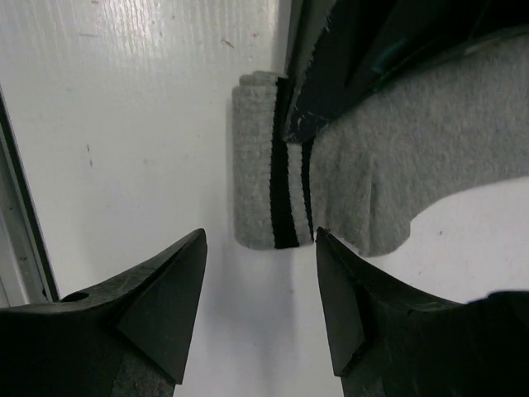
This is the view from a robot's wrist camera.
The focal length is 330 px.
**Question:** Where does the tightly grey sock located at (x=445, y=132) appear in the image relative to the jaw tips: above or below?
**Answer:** In the image, the tightly grey sock located at (x=445, y=132) is above the jaw tips.

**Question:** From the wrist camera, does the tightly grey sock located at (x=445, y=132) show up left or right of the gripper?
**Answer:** Hmm, right.

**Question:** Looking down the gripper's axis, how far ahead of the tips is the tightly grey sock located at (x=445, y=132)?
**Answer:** 0.068 m in the pointing direction.

